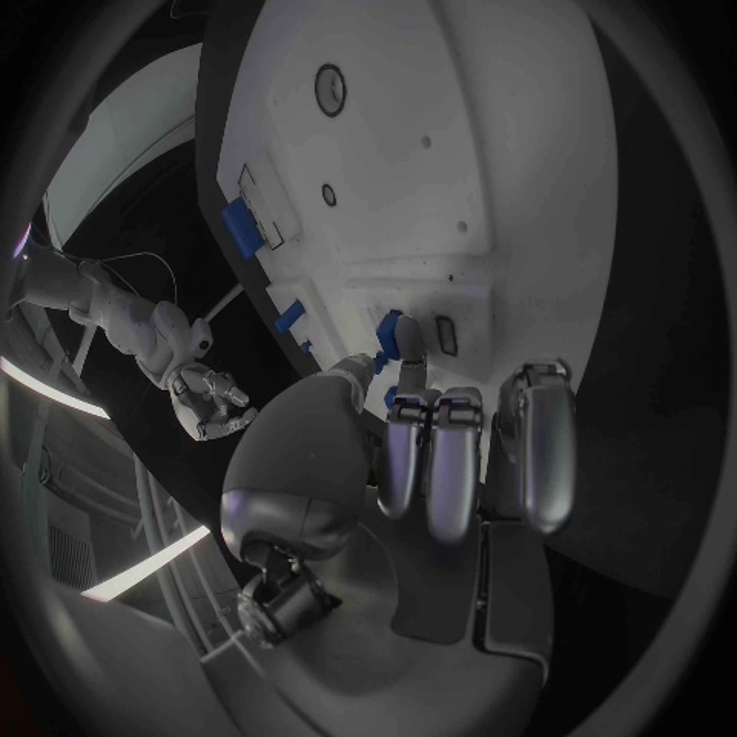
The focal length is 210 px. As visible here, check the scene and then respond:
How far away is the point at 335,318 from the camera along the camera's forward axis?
23.6 cm

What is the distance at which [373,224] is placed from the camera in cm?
10.5

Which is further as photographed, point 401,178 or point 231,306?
point 231,306

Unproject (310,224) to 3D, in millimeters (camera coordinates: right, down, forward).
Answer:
(-51, -98, 157)

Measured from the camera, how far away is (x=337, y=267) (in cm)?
17.2

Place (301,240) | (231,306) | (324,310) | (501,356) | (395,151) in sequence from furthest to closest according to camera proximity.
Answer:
1. (231,306)
2. (324,310)
3. (301,240)
4. (501,356)
5. (395,151)

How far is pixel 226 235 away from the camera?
1.297 ft

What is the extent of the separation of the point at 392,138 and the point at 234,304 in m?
1.639

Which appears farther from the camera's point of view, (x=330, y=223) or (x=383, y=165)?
(x=330, y=223)

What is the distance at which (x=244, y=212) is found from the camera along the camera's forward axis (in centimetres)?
19.8

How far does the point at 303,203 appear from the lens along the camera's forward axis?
146mm

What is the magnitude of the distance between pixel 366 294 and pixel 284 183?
0.352 ft

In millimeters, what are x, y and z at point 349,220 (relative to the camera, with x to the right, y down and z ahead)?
(-14, -73, 115)

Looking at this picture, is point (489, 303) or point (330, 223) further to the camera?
point (330, 223)

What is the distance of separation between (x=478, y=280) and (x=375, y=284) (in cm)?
7.1

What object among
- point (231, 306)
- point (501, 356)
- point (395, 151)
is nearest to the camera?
point (395, 151)

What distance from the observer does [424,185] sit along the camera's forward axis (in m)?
0.073

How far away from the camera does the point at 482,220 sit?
0.216 ft

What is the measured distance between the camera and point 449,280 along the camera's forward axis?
0.104 metres

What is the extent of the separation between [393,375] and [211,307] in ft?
5.030

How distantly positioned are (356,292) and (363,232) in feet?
0.153

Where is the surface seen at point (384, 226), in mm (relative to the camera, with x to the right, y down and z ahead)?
(7, -61, 101)
